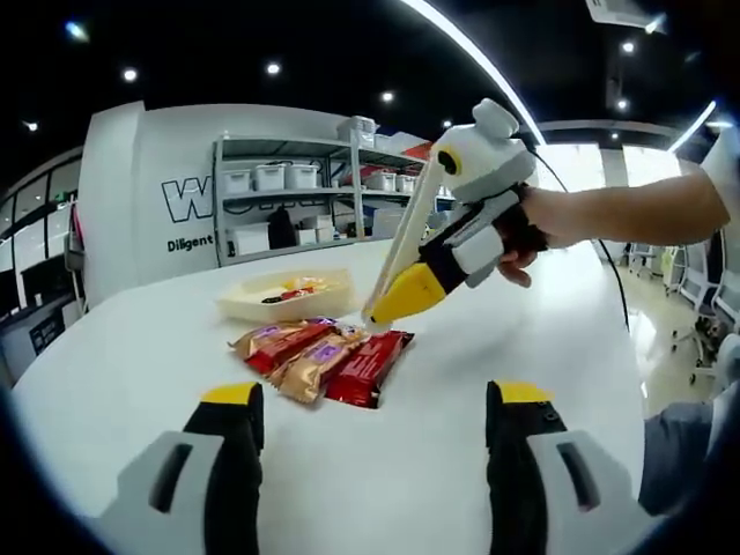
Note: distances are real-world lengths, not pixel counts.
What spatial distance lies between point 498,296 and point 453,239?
0.202 metres

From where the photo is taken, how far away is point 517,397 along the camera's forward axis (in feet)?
0.264

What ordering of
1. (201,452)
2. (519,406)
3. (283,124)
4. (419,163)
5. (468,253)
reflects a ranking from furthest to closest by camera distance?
(419,163) > (283,124) > (468,253) > (519,406) > (201,452)

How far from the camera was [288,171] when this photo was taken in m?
2.119

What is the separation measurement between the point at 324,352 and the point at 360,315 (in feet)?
0.413

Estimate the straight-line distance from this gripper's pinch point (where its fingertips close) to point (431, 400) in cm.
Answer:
4.8

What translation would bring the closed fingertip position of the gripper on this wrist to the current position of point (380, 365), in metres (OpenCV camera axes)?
(0.007, 0.010, 0.035)

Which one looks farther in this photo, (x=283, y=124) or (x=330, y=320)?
(x=283, y=124)

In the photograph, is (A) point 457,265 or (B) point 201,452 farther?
(A) point 457,265

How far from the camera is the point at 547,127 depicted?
316.7 cm

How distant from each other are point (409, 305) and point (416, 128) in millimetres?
4612

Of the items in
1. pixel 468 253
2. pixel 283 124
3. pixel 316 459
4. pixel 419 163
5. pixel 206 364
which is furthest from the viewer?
pixel 419 163

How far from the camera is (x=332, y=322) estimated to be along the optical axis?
24.3cm

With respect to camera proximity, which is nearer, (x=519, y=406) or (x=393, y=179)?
(x=519, y=406)

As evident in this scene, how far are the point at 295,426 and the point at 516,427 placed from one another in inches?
4.60

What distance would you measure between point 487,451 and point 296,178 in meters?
2.435

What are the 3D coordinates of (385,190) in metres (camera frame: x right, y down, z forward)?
(0.135, -1.094, 2.918)

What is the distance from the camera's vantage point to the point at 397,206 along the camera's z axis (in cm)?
343.4

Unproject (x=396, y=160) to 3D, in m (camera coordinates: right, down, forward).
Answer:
(0.295, -1.635, 3.117)

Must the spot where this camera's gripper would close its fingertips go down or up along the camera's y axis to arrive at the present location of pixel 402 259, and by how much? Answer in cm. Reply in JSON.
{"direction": "up", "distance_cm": 6.3}

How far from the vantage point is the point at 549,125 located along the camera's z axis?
10.214 ft

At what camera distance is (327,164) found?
117.71 inches

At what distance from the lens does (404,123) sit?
3.635 metres

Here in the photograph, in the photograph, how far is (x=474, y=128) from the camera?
15.6 cm

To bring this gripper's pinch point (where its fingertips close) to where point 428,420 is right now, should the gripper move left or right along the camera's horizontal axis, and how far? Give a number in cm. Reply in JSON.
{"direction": "right", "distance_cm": 3.3}

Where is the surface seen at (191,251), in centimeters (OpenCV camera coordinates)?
(-190.8, -27.5, 201.4)

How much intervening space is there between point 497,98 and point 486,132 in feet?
14.293
